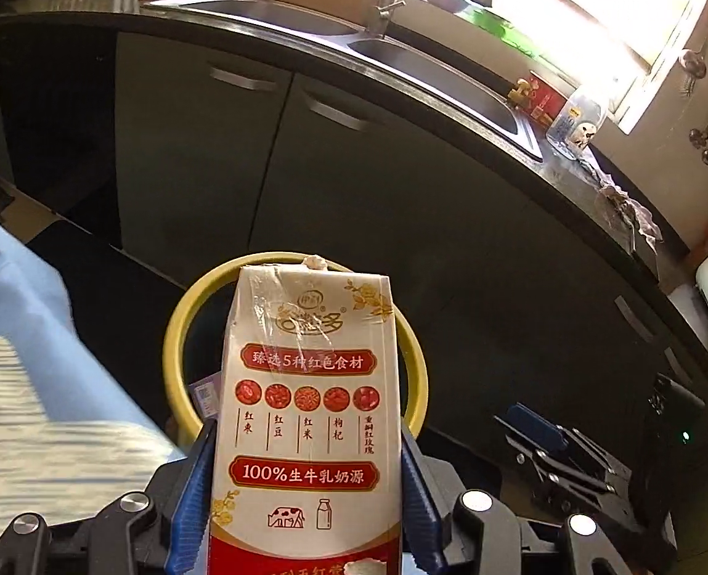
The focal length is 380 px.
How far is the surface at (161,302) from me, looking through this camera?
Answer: approx. 974 mm
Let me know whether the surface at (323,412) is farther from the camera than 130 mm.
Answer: no
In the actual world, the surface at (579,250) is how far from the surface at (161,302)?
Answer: approx. 1014 mm
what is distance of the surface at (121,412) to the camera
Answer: approx. 186 mm
